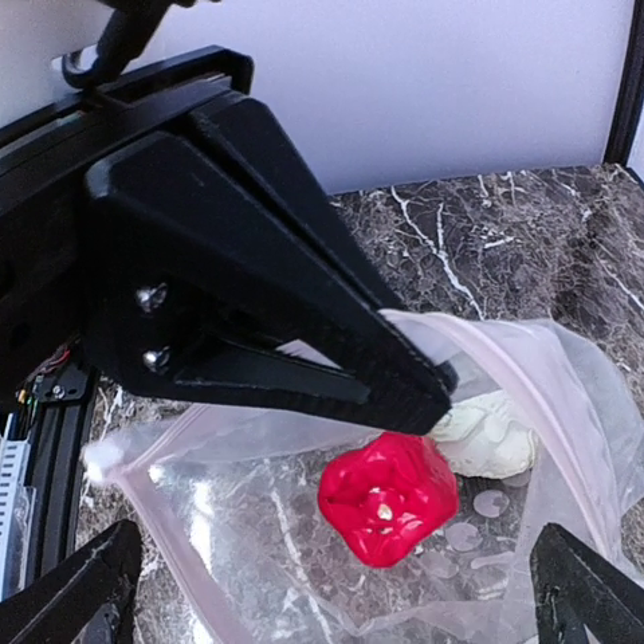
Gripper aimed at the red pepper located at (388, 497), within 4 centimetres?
no
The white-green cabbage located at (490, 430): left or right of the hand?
right
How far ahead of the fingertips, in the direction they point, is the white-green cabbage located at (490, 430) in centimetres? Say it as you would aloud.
seventeen centimetres
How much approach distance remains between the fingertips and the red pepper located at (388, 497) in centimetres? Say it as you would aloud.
ten centimetres
